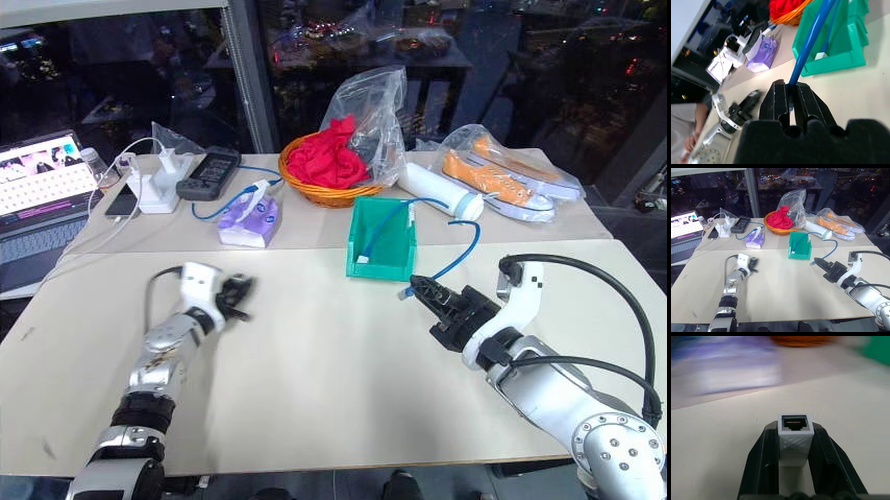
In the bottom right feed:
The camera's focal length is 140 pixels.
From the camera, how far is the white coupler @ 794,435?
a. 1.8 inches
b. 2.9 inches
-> b.
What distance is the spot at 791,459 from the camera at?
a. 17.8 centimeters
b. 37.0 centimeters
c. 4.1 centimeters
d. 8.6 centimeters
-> d.
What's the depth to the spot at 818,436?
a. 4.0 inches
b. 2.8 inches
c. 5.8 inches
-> b.
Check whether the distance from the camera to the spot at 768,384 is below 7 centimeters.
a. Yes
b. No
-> b.
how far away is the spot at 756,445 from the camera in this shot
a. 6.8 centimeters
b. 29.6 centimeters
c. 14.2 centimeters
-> a.
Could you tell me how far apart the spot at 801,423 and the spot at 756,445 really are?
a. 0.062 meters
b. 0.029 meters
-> b.
